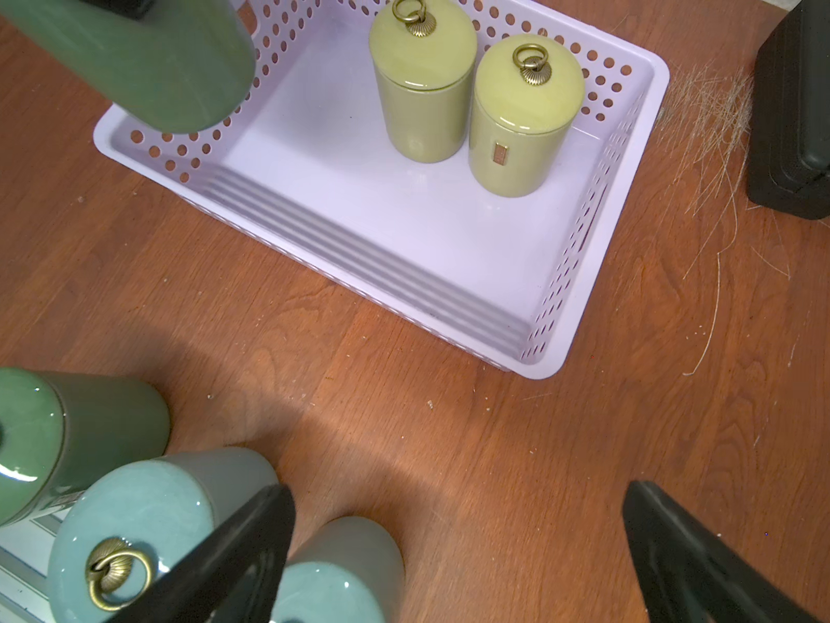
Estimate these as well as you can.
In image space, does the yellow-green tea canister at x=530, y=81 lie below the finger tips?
no
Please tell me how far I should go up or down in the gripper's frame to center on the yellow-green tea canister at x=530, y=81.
11.0 cm up
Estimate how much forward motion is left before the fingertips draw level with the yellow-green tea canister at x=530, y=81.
around 21.5 cm
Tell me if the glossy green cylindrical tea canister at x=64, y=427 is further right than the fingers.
no
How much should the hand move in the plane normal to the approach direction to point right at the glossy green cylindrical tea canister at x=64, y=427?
21.6 cm to the left, 5.0 cm down
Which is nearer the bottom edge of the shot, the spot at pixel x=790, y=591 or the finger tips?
the spot at pixel x=790, y=591
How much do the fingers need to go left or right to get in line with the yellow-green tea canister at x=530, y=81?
4.4 cm to the right
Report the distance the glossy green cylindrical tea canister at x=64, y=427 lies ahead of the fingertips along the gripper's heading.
around 7.6 cm
